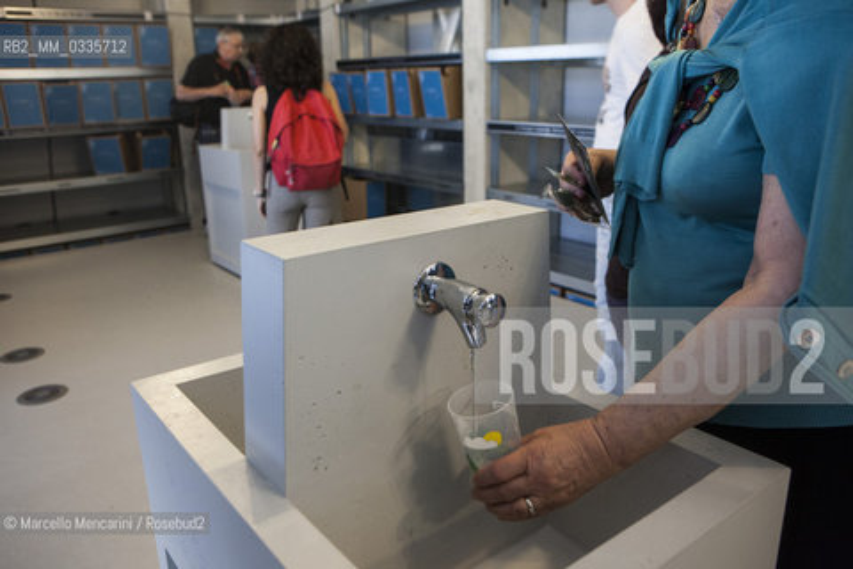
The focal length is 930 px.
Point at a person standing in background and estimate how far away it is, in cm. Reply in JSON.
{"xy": [297, 79], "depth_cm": 393.8}
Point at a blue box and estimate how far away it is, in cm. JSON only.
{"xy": [441, 91], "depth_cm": 470.2}
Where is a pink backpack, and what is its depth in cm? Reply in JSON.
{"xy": [304, 143], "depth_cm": 402.0}
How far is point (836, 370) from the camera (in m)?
1.46
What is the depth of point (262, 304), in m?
1.57
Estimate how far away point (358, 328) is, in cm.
160.5
